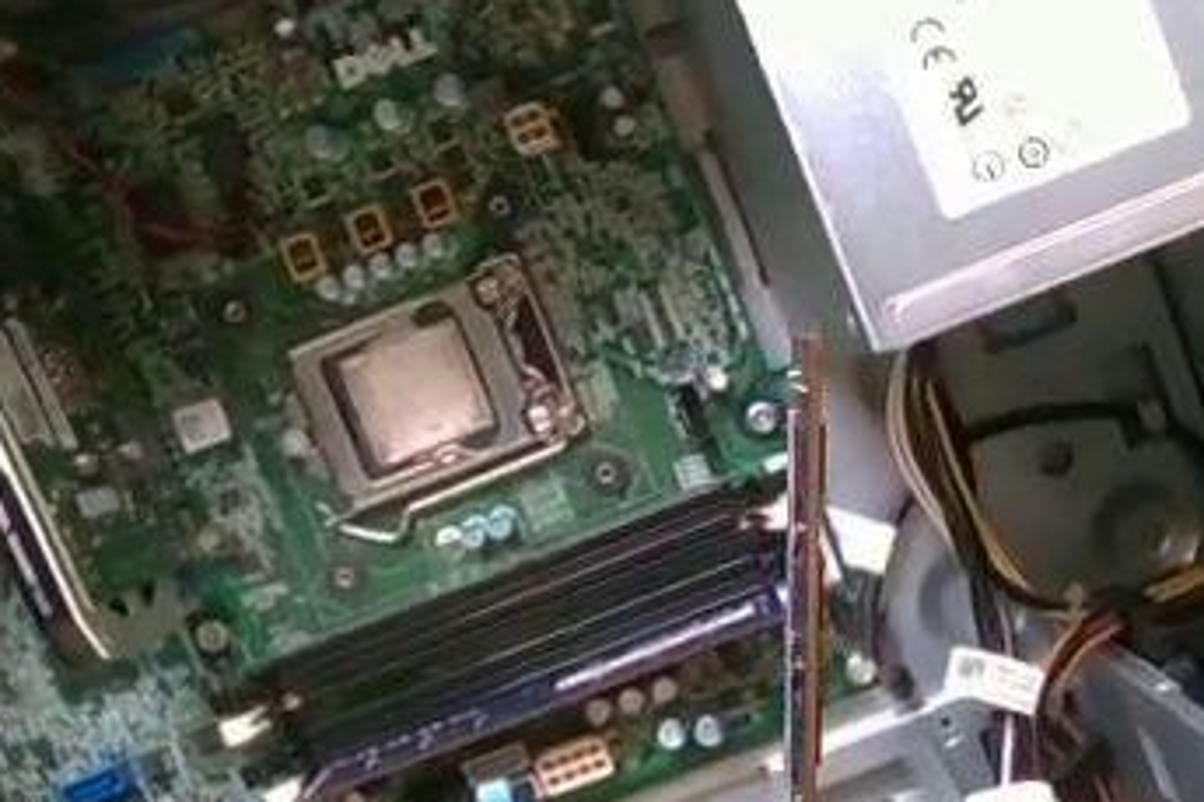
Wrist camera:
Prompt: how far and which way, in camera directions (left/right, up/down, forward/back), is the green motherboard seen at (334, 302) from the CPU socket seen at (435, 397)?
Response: 1.1 in left; 1.0 in up; 0.1 in forward

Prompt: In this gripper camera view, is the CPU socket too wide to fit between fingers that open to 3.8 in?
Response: nope

